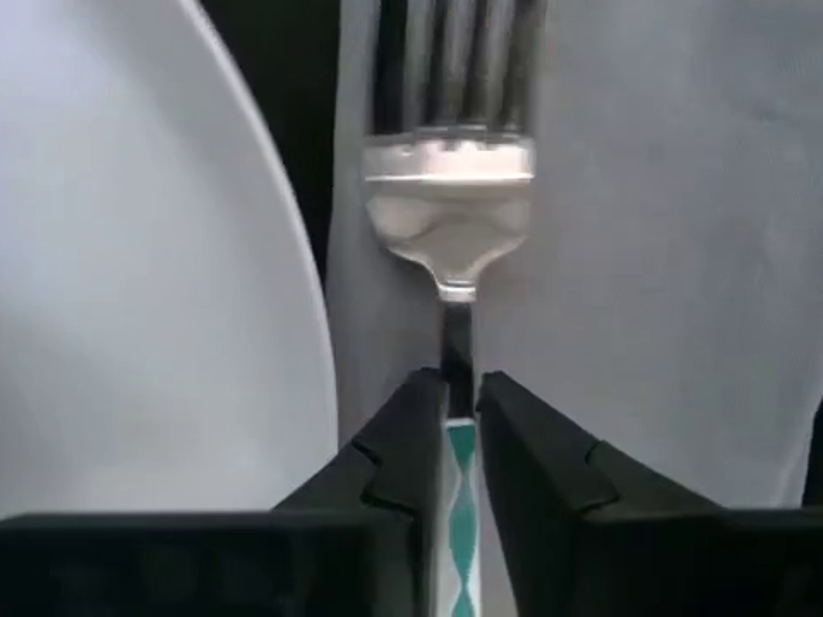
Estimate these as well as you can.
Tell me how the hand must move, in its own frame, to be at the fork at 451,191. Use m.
left 0.004, then up 0.040, then forward 0.007
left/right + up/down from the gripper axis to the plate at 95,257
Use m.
left 0.078, then up 0.024
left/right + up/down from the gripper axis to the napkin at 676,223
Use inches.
right 1.8, then up 1.2
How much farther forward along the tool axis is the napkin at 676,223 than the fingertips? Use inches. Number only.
1.0
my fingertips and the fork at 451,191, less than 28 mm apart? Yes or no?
no
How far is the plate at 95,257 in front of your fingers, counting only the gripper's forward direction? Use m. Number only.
0.017
